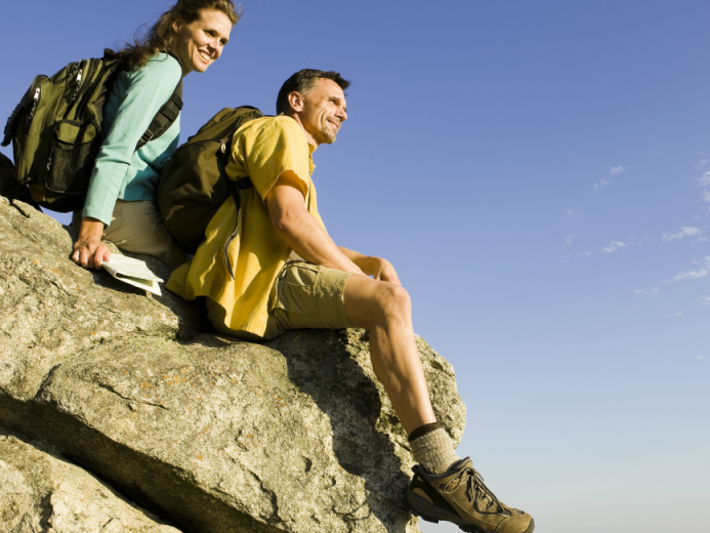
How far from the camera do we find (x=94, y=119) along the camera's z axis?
4564mm

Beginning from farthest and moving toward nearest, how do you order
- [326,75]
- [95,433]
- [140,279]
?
[326,75], [140,279], [95,433]

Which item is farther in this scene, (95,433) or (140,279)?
(140,279)

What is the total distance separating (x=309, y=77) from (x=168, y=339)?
2297 mm

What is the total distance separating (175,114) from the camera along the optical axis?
193 inches

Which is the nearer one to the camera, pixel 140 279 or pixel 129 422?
pixel 129 422

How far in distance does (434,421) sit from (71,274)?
7.90 ft

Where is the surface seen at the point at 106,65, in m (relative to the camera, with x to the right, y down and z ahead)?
(-1.85, -1.49, 4.83)

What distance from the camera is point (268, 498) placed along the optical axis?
3530 mm

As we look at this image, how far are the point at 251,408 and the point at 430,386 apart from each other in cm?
124

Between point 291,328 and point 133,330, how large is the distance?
99 centimetres

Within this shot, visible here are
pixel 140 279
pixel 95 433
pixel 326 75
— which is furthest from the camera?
pixel 326 75

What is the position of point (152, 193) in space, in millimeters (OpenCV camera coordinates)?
(-1502, -542, 4809)

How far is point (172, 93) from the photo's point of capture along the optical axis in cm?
484

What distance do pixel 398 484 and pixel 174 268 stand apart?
7.51 feet

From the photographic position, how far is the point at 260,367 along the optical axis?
158 inches

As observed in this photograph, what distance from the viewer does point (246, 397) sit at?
3.81 metres

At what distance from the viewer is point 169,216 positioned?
4467mm

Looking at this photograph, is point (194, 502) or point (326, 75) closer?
point (194, 502)

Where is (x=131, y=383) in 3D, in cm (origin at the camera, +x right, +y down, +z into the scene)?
(-125, 66, 365)

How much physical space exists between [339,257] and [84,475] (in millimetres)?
1926

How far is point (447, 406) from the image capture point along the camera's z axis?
426 centimetres

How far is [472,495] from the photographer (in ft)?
11.0
